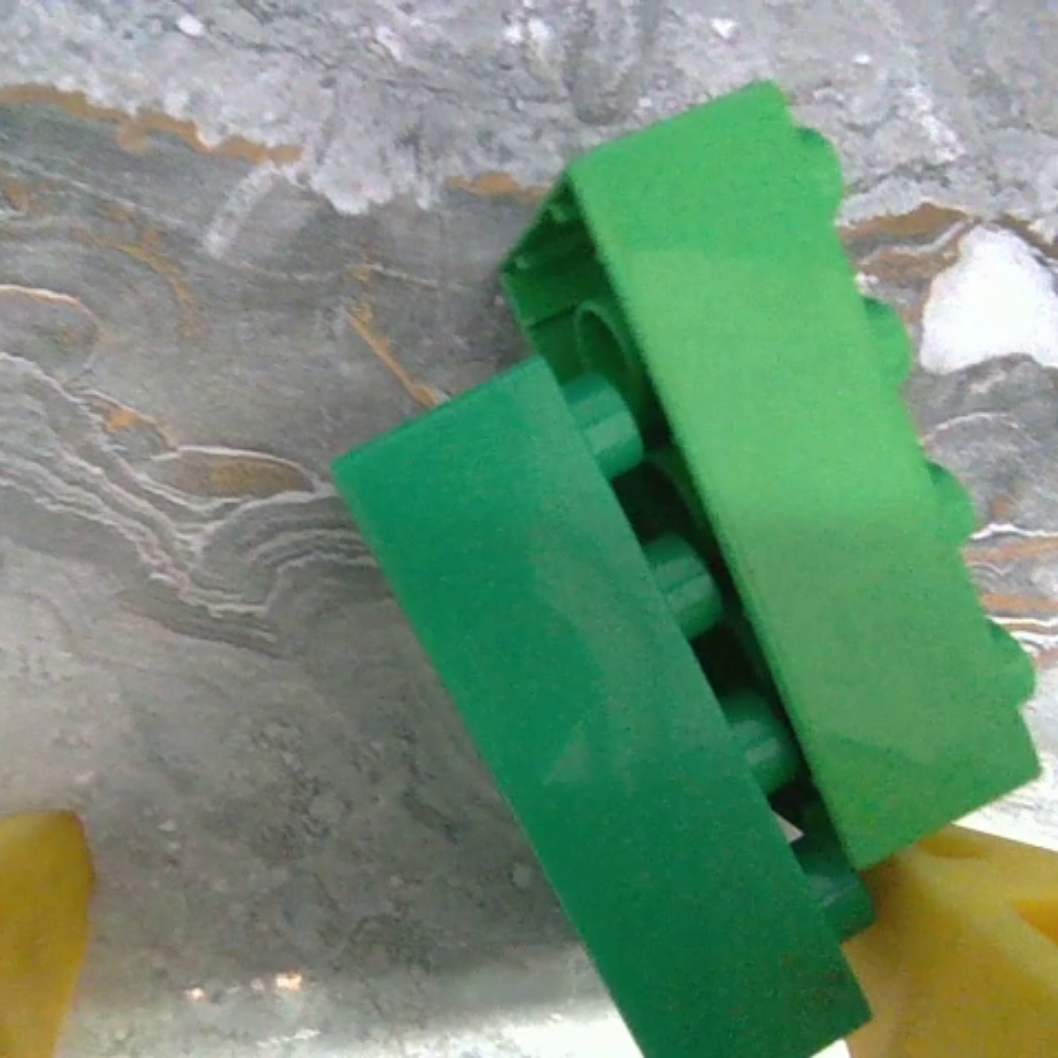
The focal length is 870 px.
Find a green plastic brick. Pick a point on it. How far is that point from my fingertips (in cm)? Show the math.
Where the fingertips would meet: at (441, 855), depth ≈ 9.3 cm
Green plastic brick: at (679, 270), depth ≈ 6.8 cm
Forward = object depth - fingertip depth = 6.8 - 9.3 = -2.5 cm
Right of the fingertips ≈ 1.8 cm
Down from the fingertips ≈ -5.6 cm
Straight-line distance = √(forward² + right² + down²) = √((-2.5)² + 1.8² + (-5.6)²) = 6.4 cm
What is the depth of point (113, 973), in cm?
9.7
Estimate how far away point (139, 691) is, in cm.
9.6
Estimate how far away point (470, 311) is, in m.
0.098
